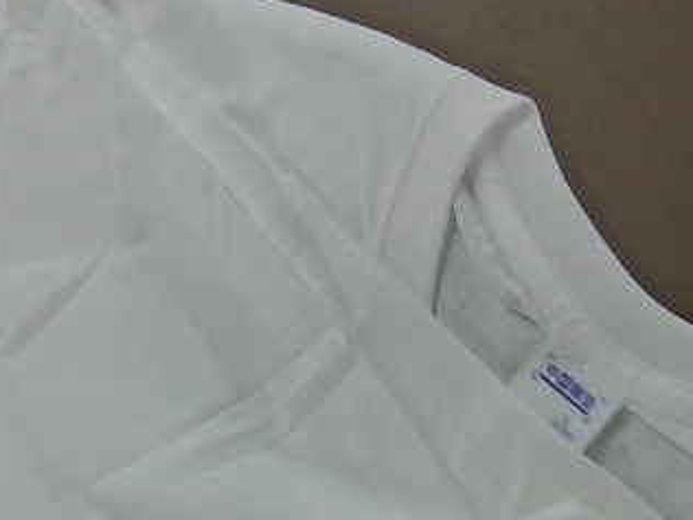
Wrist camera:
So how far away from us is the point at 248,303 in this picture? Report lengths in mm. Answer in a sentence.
The point at 248,303 is at a depth of 352 mm.

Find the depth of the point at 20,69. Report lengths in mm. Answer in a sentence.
In this image, the depth of the point at 20,69 is roughly 404 mm.

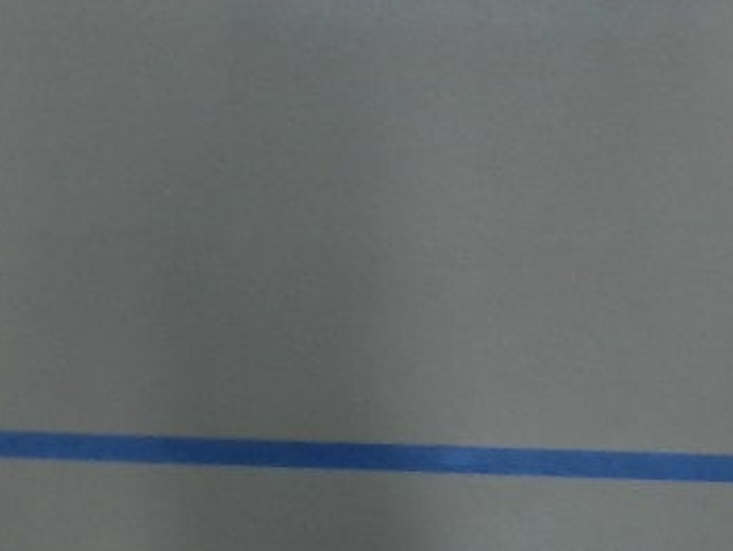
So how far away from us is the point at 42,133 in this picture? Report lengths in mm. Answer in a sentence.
The point at 42,133 is at a depth of 367 mm.

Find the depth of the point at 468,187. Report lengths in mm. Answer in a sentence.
In this image, the depth of the point at 468,187 is roughly 352 mm.

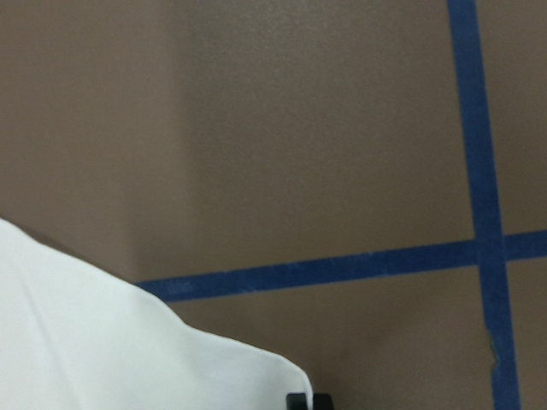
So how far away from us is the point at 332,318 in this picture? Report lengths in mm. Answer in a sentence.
The point at 332,318 is at a depth of 156 mm.

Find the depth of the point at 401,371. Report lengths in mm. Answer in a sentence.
In this image, the depth of the point at 401,371 is roughly 155 mm.

